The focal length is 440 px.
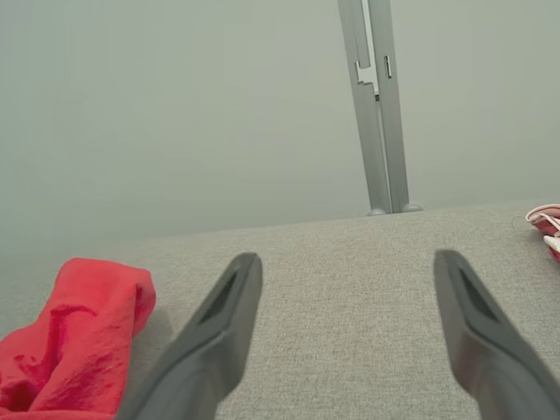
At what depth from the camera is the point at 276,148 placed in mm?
795

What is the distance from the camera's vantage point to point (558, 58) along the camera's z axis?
62.5cm

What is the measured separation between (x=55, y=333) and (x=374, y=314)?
217 mm

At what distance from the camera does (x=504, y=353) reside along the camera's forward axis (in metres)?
0.071

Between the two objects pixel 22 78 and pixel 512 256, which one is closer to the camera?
pixel 512 256

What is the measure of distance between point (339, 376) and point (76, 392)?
0.153 m

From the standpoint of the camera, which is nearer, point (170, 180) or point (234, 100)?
point (234, 100)

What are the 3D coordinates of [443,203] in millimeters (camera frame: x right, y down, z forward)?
(297, -12, 768)

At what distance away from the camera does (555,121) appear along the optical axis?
0.663 m

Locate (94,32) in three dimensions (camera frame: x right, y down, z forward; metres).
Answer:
(-0.314, -0.301, 0.784)

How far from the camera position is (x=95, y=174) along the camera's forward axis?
2.974 ft

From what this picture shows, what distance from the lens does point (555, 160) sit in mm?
686

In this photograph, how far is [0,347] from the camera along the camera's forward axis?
289mm

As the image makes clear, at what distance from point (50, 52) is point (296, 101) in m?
0.448

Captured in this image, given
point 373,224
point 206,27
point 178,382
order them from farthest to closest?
1. point 206,27
2. point 373,224
3. point 178,382

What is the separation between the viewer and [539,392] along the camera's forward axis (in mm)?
64

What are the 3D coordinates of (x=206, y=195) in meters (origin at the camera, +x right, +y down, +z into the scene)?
(-0.141, -0.027, 0.868)

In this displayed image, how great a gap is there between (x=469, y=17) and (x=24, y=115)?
0.819 meters

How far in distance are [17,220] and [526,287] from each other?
103.2cm

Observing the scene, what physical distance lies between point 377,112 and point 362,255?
40.1cm

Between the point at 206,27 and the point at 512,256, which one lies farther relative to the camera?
the point at 206,27

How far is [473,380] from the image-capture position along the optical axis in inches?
3.03

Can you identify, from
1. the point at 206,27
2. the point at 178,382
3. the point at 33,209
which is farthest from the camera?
the point at 33,209
